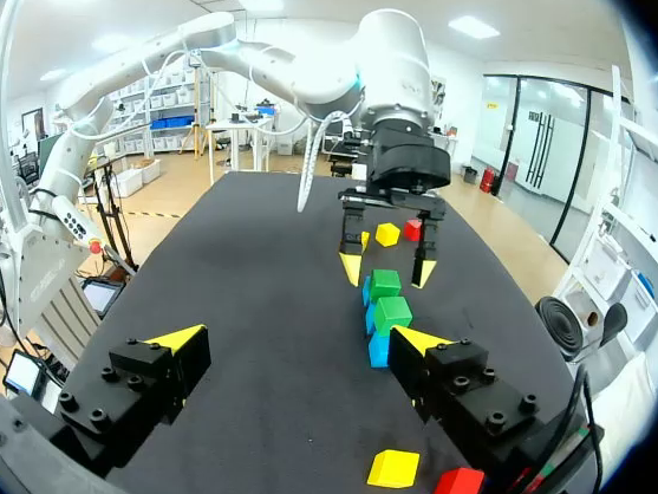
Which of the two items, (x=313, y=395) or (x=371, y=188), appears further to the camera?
(x=371, y=188)

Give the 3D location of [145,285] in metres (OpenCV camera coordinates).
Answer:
(-0.257, 0.057, 0.281)

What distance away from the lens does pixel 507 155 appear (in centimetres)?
341.4

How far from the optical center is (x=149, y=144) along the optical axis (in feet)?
10.856

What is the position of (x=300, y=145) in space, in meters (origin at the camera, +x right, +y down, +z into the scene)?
(-0.458, -1.704, 3.953)

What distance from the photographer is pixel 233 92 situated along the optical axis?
346.4 cm

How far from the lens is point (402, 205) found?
26.9cm

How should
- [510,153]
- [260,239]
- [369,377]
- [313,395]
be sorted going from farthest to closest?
[510,153] → [260,239] → [369,377] → [313,395]

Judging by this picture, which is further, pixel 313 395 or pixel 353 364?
pixel 353 364

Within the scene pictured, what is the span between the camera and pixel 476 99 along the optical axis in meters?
3.736

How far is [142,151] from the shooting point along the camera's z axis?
3.486m

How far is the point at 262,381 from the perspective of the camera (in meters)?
0.212

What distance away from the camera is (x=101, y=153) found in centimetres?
82.7

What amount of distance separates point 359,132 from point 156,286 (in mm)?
337

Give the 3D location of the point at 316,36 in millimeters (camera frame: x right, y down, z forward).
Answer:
(-124, -3544, 3085)

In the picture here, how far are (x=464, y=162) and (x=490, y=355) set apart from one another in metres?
5.336

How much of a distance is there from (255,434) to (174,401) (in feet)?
0.488

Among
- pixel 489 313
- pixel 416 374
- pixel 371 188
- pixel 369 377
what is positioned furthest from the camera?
pixel 489 313

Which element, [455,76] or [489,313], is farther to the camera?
[455,76]

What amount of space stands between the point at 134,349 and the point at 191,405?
0.561 ft

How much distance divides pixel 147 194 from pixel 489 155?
5.569 m

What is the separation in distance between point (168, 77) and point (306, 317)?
4.779 m

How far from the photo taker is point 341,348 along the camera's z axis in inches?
10.24
